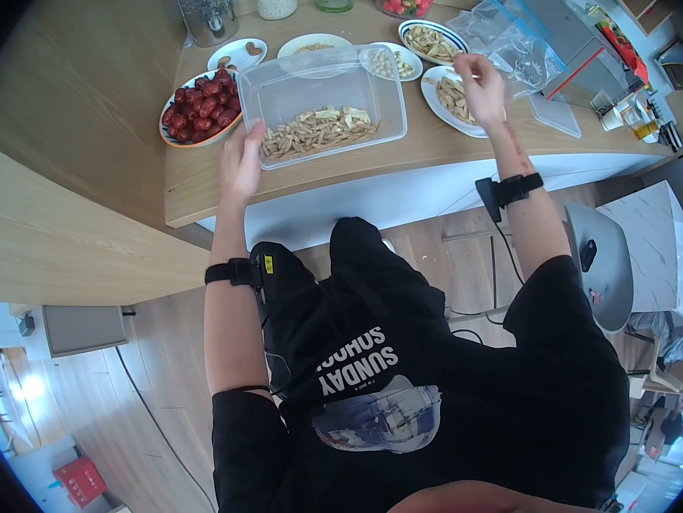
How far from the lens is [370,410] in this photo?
27.3 centimetres

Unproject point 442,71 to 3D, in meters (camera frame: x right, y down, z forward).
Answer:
(0.205, -0.383, 0.419)

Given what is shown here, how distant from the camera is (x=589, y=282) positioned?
0.535 m

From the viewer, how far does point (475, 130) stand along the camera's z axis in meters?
0.405

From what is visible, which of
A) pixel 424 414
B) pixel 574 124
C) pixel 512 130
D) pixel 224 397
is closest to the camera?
pixel 424 414

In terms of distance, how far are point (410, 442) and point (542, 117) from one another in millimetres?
713

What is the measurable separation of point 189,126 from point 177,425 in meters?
1.568

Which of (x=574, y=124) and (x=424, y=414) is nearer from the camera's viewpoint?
(x=424, y=414)

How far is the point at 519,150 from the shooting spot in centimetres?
28.7

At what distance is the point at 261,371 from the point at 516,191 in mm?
417

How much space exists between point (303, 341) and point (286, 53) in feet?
1.830

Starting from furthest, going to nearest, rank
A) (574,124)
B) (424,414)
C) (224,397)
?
(574,124), (224,397), (424,414)

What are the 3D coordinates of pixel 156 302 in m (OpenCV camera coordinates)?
(-1.016, 0.259, 1.166)

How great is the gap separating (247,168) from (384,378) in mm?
338

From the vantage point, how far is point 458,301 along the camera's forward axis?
4.070ft

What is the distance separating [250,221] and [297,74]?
44.7 centimetres

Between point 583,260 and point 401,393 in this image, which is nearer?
point 401,393

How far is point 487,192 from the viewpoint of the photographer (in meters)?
0.346

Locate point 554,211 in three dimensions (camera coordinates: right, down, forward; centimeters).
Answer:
(29.1, -6.0, 27.0)

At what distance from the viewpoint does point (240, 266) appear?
322mm

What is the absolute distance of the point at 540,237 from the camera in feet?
0.916

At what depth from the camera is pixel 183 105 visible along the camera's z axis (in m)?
0.349
